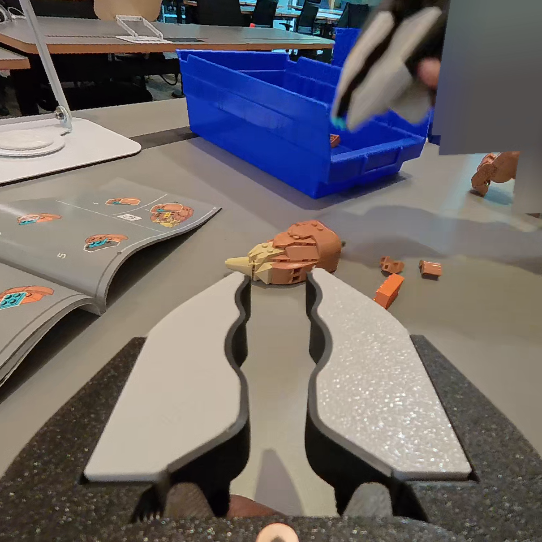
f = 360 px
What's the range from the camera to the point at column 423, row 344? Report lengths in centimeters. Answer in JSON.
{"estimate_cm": 8.9}
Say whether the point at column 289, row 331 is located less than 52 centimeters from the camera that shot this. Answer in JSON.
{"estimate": true}
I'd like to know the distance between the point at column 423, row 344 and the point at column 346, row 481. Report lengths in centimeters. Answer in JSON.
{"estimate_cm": 4.0}
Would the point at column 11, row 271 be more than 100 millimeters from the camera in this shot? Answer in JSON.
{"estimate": true}
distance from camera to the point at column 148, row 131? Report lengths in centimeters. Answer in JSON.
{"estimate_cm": 55.7}
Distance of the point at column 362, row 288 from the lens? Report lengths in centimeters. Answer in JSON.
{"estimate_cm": 30.0}
